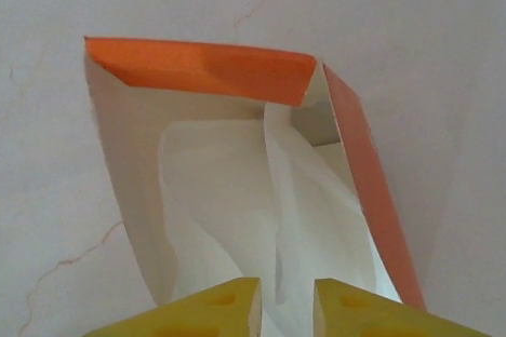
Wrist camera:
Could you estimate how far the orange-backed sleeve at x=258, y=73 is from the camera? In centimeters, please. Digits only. 8.7
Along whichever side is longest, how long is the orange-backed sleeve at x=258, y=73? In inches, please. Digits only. 1.9
